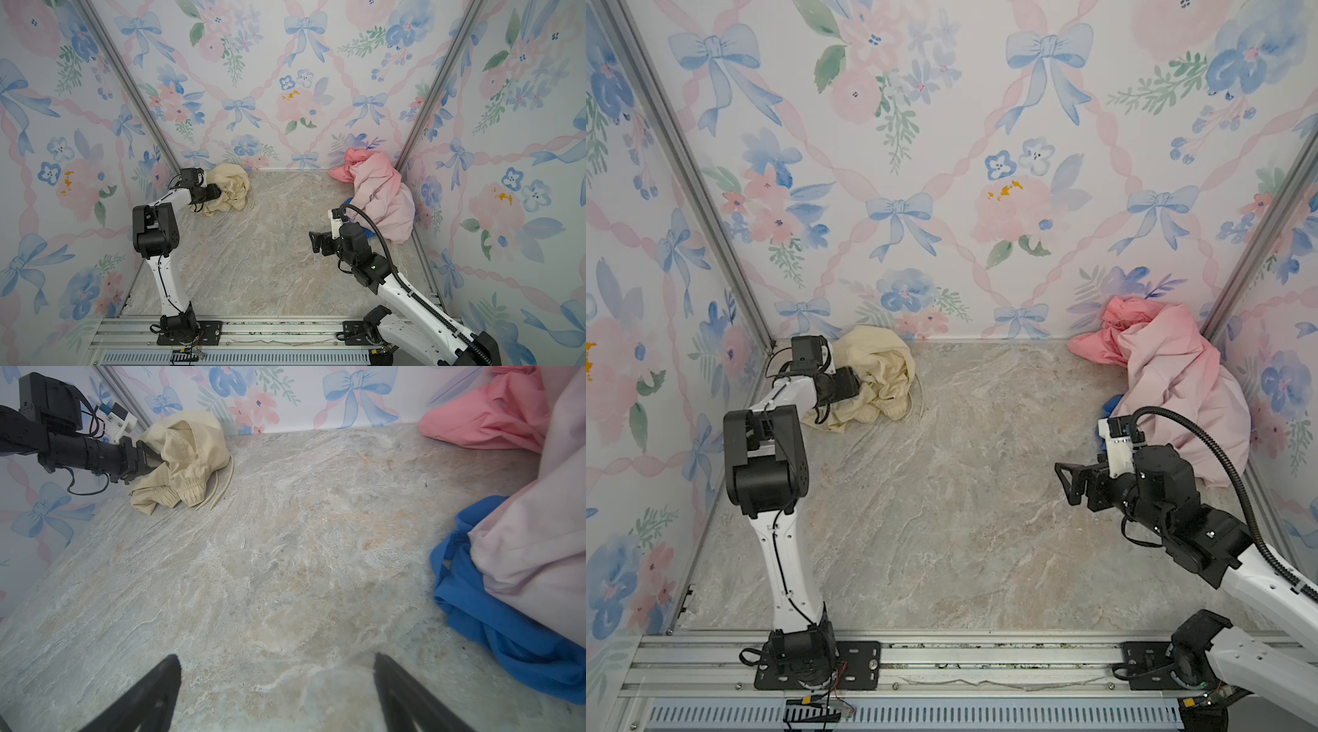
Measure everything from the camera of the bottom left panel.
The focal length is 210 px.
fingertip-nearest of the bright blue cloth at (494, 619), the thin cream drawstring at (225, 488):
bright blue cloth
